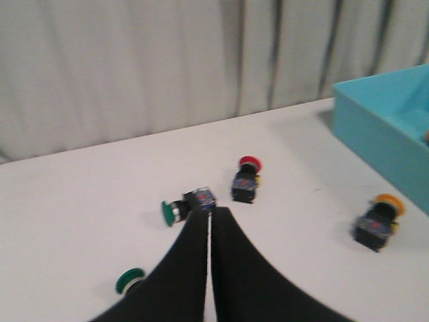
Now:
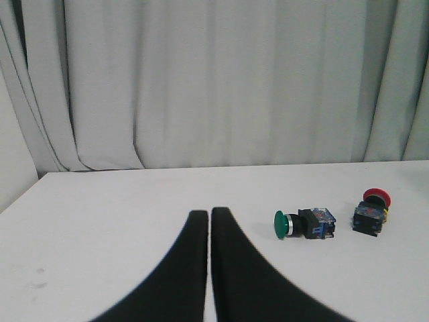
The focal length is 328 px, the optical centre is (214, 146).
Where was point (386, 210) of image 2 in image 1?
[258, 177]
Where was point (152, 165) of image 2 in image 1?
[18, 156]
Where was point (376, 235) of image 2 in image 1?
[252, 202]
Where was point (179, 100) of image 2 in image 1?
[30, 84]
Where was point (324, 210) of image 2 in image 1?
[206, 189]
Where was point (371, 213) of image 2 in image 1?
[245, 185]
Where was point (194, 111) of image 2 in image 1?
[53, 94]
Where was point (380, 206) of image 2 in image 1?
[252, 176]
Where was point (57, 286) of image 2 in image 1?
out of view
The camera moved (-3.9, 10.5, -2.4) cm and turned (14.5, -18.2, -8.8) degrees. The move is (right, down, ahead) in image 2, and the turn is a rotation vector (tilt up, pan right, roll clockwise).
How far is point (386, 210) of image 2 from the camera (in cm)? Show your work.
In image 1: (258, 177)
Lens distortion: small
Without the rotation = (258, 177) rotated by (-14.5, 18.2, 8.8) degrees = (366, 290)
Disparity in y = 290 − 210 = 80 px
Pixels from centre = 290 − 146 = 144 px
Depth = (focal length × move down − pixels from centre × move ahead) / disparity = (328 × 10.5 − 144 × (-2.4)) / 80 = (3444 − (-345.6)) / 80 = 3789.6 / 80 = 47.4 cm
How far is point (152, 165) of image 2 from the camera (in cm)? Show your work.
In image 1: (18, 156)
Lens distortion: small
Without the rotation = (18, 156) rotated by (-14.5, 18.2, 8.8) degrees = (132, 215)
Disparity in y = 215 − 165 = 50 px
Pixels from centre = 215 − 146 = 69 px
Depth = (focal length × move down − pixels from centre × move ahead) / disparity = (328 × 10.5 − 69 × (-2.4)) / 50 = (3444 − (-165.6)) / 50 = 3609.6 / 50 = 72.2 cm
